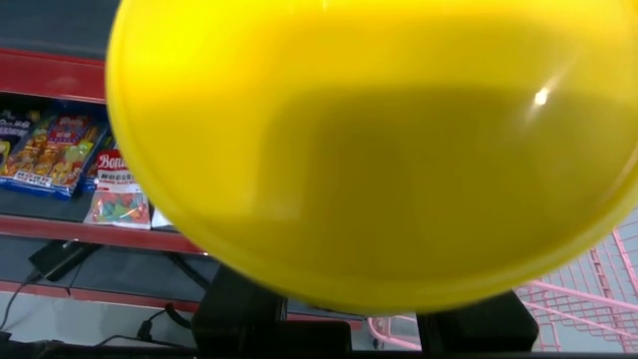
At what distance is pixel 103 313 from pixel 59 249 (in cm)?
23.3

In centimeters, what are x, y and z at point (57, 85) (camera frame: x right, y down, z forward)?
(-24.5, -9.3, 31.1)

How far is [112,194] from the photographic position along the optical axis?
0.658 meters

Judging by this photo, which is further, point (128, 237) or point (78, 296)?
point (78, 296)

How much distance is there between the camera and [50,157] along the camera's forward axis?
2.240ft

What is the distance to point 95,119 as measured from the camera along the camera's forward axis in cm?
73.9

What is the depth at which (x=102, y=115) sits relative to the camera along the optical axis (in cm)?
74.6

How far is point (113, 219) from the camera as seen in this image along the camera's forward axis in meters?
0.650

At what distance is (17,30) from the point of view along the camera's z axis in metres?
0.309

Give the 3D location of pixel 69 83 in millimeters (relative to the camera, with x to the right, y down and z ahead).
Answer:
(-232, -94, 309)

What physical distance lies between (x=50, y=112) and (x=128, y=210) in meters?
0.320

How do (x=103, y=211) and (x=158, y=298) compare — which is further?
(x=158, y=298)

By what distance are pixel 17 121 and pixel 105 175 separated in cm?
28.0

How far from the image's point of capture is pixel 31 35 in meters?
0.306

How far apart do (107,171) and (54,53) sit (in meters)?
0.428

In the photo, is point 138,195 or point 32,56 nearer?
point 32,56

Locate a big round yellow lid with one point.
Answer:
(370, 150)

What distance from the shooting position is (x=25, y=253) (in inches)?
38.39
